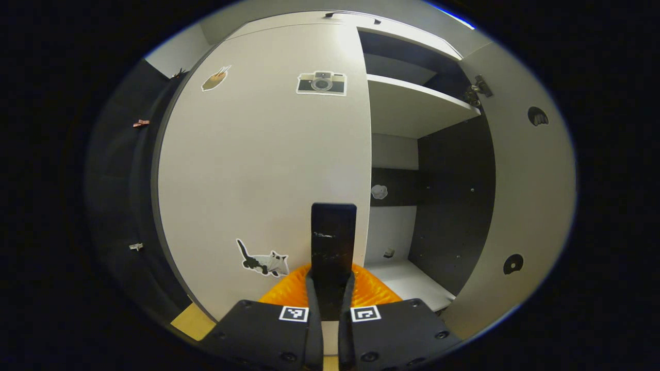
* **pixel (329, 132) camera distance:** 14.1 cm.
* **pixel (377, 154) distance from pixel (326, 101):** 31.5 cm.
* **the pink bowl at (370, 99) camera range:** Pink bowl not found.
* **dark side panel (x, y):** (453, 206)
